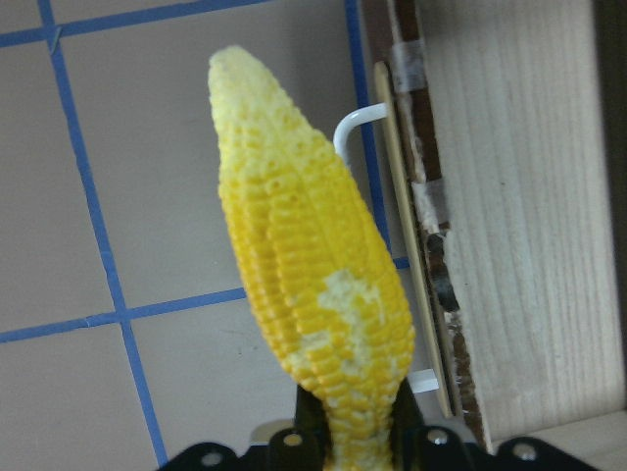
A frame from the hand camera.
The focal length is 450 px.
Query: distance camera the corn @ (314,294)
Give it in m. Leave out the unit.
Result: 0.119
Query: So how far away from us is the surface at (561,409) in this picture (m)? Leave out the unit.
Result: 0.311
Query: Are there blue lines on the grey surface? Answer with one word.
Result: Yes
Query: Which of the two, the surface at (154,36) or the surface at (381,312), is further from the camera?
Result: surface at (154,36)
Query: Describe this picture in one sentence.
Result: A gripper at the bottom edge holds a yellow ear of corn above a grey surface marked with blue lines, with a worn, pale panel on the right.
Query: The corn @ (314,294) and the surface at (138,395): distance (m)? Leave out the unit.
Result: 0.379
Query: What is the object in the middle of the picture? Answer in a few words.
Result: A yellow ear of corn.
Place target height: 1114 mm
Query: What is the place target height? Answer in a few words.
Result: 1114 mm
